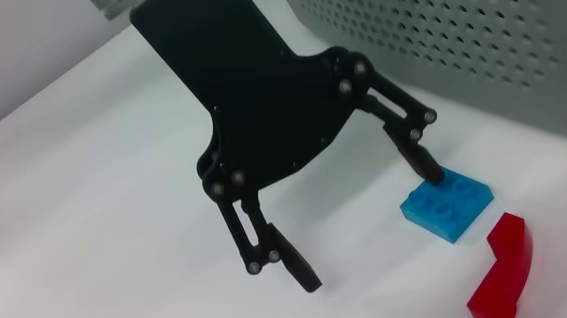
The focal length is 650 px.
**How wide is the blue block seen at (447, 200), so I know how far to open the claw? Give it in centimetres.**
3.1

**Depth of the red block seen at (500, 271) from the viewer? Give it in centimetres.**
26.8

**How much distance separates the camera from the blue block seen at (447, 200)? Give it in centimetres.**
31.2

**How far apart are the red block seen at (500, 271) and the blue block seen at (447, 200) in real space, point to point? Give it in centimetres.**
4.9

